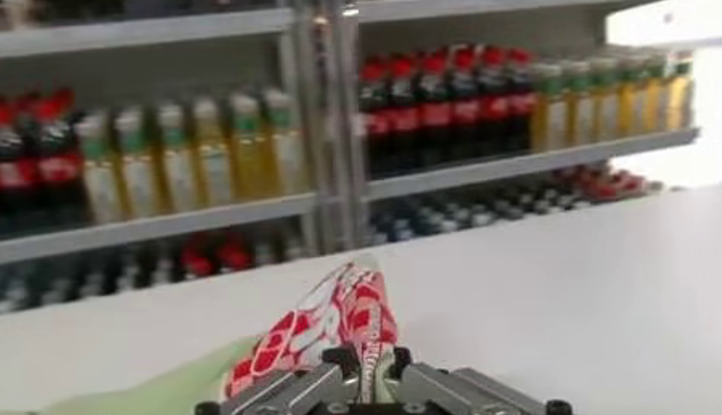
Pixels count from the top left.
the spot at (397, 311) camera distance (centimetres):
44.2
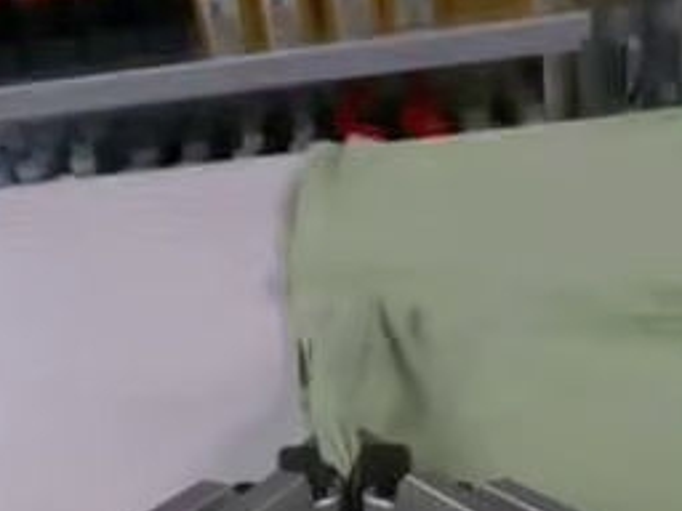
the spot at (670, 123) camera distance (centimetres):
45.8
